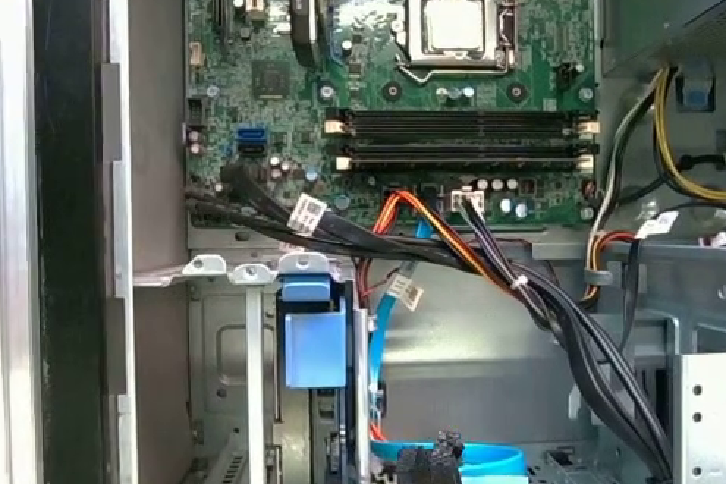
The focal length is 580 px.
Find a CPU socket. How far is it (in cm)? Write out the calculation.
Position in the image: (455, 31)
Endpoints: (396, 36), (515, 34)
Apparent span = sqrt((515 - 396)^2 + (36 - 34)^2) = 119 px
True span: about 7.2 cm
Depth = focal length * true span / apparent span = 580 * 7.2 / 119 = 35.1 cm
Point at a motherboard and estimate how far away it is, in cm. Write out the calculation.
Position in the image: (389, 38)
Endpoints: (188, 57), (593, 57)
Apparent span = 593 - 188 = 405 px
True span: about 24.2 cm
Depth = focal length * true span / apparent span = 580 * 24.2 / 405 = 34.7 cm
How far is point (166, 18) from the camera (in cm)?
30.5
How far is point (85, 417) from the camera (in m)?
0.181
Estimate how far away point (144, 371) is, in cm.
26.5
